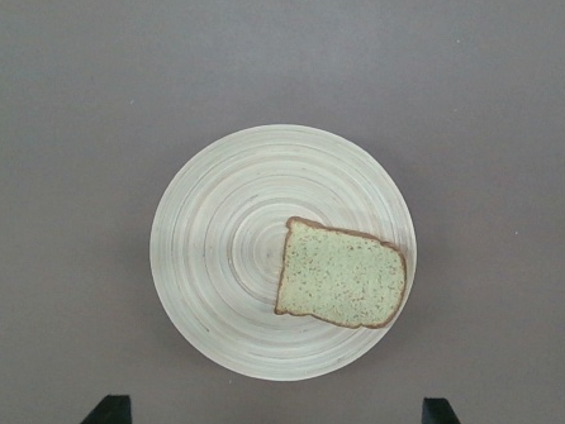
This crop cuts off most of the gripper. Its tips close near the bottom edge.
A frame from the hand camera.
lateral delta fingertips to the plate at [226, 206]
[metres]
left 0.086
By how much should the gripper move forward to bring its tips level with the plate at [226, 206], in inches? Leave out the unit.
15.7
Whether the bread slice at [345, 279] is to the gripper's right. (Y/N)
Y.
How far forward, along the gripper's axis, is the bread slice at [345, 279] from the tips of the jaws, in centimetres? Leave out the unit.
38.3
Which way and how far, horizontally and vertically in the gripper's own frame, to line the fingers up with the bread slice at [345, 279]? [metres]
right 0.048, then down 0.035
